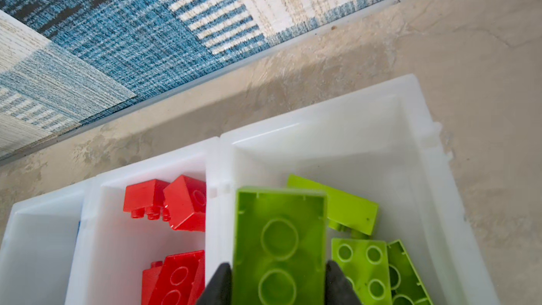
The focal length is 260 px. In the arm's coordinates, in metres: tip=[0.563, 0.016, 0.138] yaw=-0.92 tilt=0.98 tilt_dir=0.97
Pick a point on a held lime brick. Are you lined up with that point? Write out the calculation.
Held lime brick: pixel (278, 244)
Spot straight below the gripper: (275, 281)
Error right in the picture: about 0.007 m
Error up in the picture: about 0.011 m
Picture right, in the arm's axes = (cos(yaw), sin(yaw)) = (cos(-0.92), sin(-0.92)) = (0.606, -0.796)
Picture up, in the arm's axes = (-sin(yaw), cos(yaw)) = (0.796, 0.606)
Move = error right * picture right + error up * picture up = 0.007 * (0.606, -0.796) + 0.011 * (0.796, 0.606) = (0.013, 0.001) m
New position = tip + move = (0.563, 0.016) + (0.013, 0.001) = (0.576, 0.017) m
Distance to move = sqrt(0.013^2 + 0.001^2) = 0.013 m
Lined up (within 0.02 m)? 0.013 < 0.02, so yes
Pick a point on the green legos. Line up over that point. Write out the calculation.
Green legos: pixel (372, 277)
Spot straight below the gripper: (275, 281)
Error right in the picture: about 0.026 m
Error up in the picture: about -0.002 m
Picture right, in the arm's axes = (cos(yaw), sin(yaw)) = (cos(-0.92), sin(-0.92)) = (0.606, -0.796)
Picture up, in the arm's axes = (-sin(yaw), cos(yaw)) = (0.796, 0.606)
Move = error right * picture right + error up * picture up = 0.026 * (0.606, -0.796) + (-0.002) * (0.796, 0.606) = (0.014, -0.022) m
New position = tip + move = (0.563, 0.016) + (0.014, -0.022) = (0.577, -0.006) m
Distance to move = sqrt(0.014^2 + (-0.022)^2) = 0.026 m
Lined up to begin with (within 0.02 m)? 0.026 >= 0.02, so no
